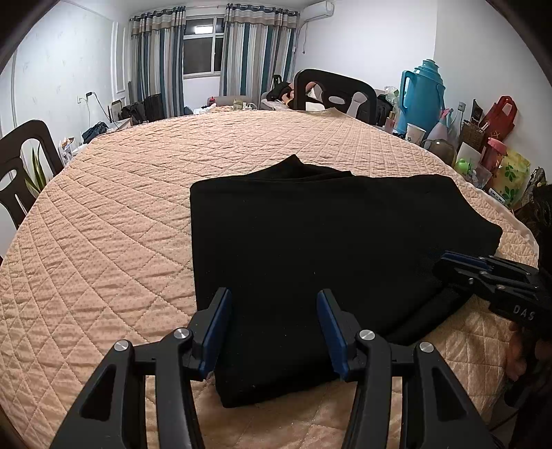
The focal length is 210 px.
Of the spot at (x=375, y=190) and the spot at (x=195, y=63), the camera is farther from the spot at (x=195, y=63).
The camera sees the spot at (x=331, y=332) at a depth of 0.086m.
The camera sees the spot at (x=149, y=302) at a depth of 0.121m.
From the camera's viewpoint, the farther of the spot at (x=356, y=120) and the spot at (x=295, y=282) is the spot at (x=356, y=120).
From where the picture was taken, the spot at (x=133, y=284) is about 0.129m away.
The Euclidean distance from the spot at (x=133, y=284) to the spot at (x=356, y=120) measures 0.759m.
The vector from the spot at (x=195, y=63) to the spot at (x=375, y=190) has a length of 4.482m.
